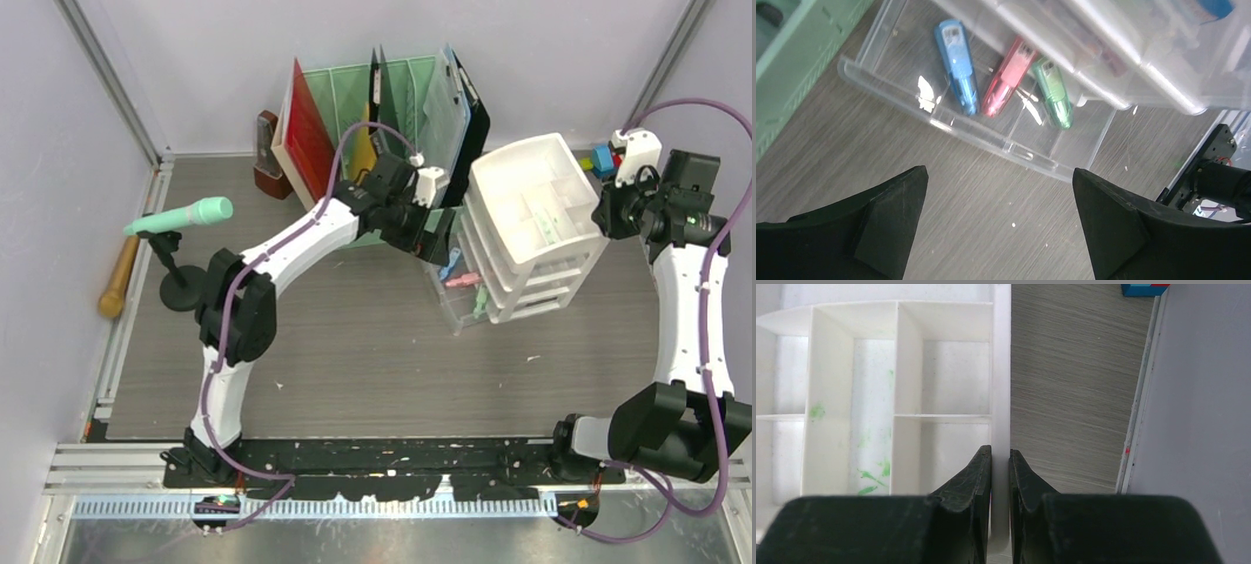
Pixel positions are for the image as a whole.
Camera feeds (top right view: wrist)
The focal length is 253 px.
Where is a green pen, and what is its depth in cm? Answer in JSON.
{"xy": [1053, 93], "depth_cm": 27.2}
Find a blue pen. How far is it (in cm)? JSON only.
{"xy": [957, 64], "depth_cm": 22.9}
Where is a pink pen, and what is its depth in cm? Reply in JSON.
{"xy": [1007, 79], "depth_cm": 24.3}
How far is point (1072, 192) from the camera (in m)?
0.332
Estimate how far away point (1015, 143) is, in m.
0.286
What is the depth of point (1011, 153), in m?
0.286
